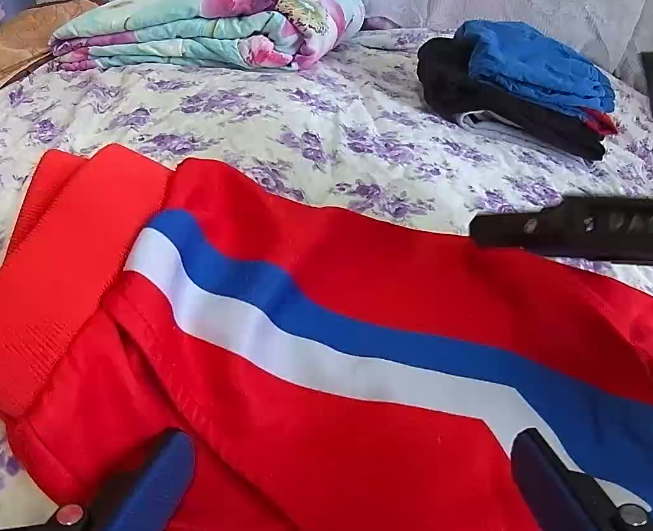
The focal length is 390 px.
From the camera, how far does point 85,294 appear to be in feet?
0.317

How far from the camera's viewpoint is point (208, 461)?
9.7 cm

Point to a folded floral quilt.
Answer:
(211, 30)

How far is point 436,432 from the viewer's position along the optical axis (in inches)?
4.57

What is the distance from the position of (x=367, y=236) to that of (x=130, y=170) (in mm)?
108

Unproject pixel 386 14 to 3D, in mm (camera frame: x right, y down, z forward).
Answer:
(119, -563, 726)

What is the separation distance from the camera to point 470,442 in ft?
0.378

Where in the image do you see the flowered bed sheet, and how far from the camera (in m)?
(293, 125), 0.301 m

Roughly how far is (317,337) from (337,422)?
0.033 m

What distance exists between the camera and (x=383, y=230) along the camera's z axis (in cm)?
19.2

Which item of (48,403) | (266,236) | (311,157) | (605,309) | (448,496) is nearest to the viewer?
(48,403)

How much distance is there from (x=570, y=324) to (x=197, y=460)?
179mm

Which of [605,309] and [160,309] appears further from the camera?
[605,309]

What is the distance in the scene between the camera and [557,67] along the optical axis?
40.9 centimetres

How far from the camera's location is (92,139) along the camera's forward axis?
0.839 feet

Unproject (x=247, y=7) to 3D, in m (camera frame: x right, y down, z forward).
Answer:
(-0.103, -0.332, 0.410)

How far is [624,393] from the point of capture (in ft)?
0.464

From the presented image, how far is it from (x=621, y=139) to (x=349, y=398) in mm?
801

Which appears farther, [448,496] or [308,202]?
[308,202]
